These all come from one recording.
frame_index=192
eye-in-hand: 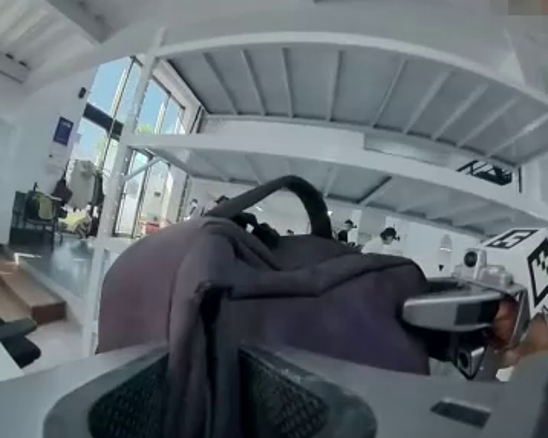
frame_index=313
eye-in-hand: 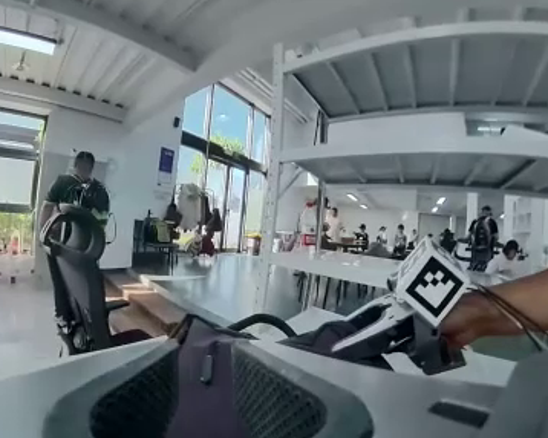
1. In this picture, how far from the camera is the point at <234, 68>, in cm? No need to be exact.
207cm
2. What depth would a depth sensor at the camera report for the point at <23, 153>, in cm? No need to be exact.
207cm
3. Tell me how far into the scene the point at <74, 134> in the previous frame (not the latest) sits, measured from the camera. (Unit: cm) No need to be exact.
296cm
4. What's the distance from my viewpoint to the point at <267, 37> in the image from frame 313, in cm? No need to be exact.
174cm
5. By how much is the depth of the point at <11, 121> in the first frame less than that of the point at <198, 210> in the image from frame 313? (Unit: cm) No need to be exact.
271cm
